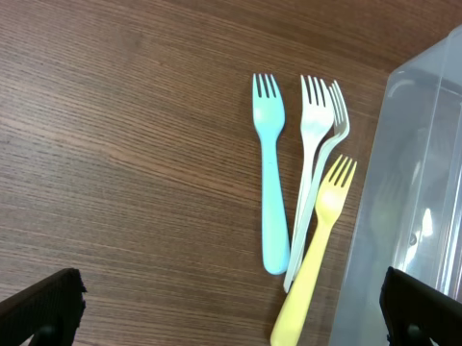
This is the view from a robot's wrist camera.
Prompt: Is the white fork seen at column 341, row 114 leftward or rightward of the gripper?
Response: right

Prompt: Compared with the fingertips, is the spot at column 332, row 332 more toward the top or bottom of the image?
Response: bottom

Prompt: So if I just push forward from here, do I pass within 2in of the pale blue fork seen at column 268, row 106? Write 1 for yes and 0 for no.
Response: 1

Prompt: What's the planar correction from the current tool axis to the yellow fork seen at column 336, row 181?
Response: 3.3in to the right and 1.8in down

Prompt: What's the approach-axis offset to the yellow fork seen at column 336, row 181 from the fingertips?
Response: 6.2in

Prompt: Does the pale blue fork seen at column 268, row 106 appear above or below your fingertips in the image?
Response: above

